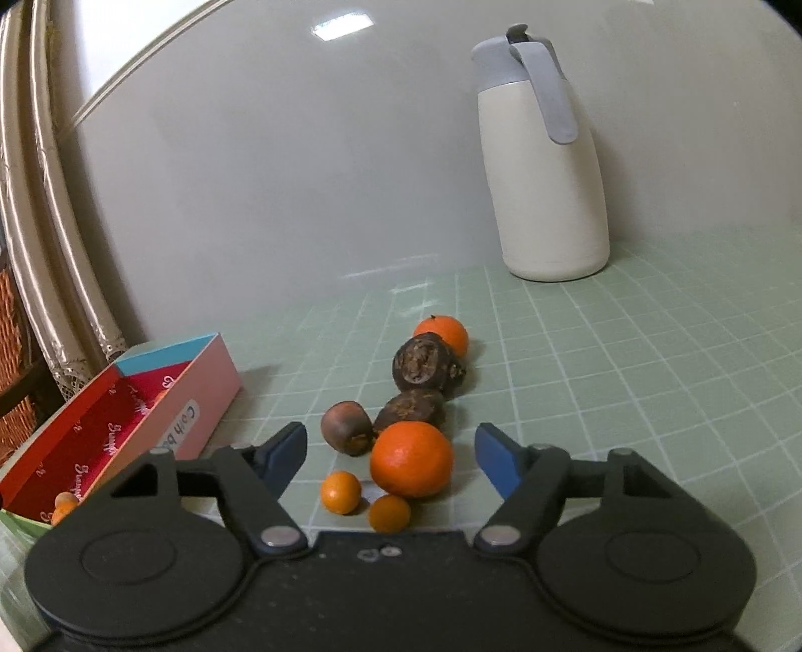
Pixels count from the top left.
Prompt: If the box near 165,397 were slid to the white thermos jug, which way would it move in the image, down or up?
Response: up

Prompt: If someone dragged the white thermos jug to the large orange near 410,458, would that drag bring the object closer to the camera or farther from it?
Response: closer

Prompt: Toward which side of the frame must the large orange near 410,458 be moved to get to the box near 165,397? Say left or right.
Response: left

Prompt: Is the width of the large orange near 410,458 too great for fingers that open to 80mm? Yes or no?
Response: no

